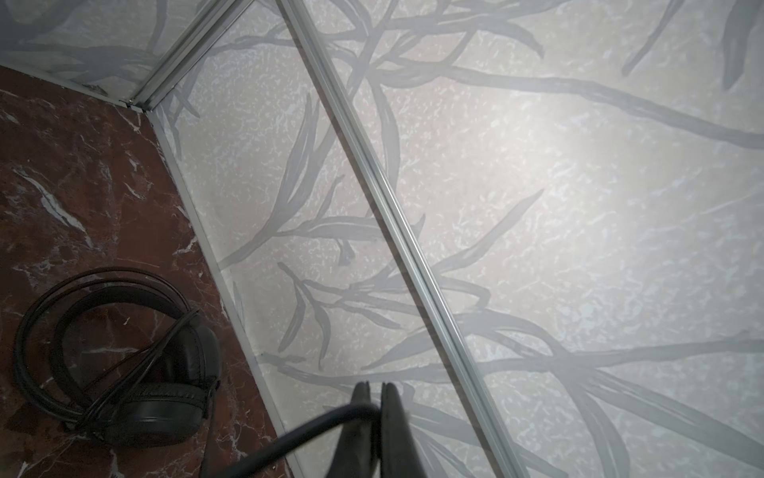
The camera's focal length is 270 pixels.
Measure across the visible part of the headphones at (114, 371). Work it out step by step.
Physical size ~ 22.7 cm
Endpoints: (102, 441), (134, 268)
Apparent size = sqrt((134 - 102)**2 + (441 - 268)**2) = 176 px
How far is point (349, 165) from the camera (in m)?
0.49
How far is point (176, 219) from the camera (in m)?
0.53
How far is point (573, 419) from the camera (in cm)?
39.4
